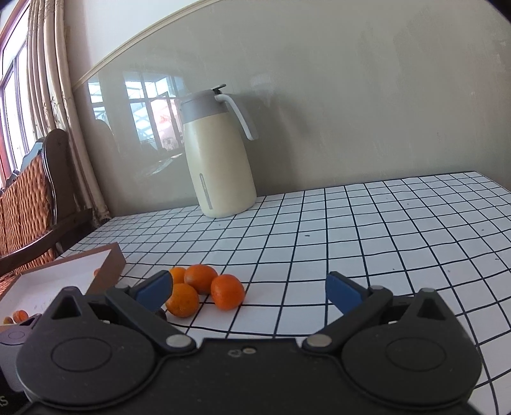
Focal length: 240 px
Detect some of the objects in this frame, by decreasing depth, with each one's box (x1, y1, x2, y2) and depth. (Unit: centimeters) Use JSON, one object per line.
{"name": "cream thermos jug", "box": [180, 84, 257, 218], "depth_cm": 47.0}
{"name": "orange fruit", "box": [169, 267, 186, 284], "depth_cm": 29.7}
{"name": "orange fruit", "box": [184, 264, 218, 295], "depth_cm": 26.4}
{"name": "orange fruit", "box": [165, 283, 199, 318], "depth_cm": 23.8}
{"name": "orange fruit", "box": [211, 274, 245, 311], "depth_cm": 23.6}

